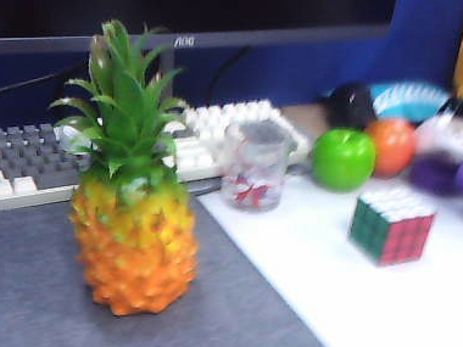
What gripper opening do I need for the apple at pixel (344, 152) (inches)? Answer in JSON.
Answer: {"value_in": 2.9}
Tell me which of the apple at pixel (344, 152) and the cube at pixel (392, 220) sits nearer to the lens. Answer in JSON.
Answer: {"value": "cube"}
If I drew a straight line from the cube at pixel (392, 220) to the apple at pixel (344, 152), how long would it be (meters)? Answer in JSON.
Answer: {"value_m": 0.159}
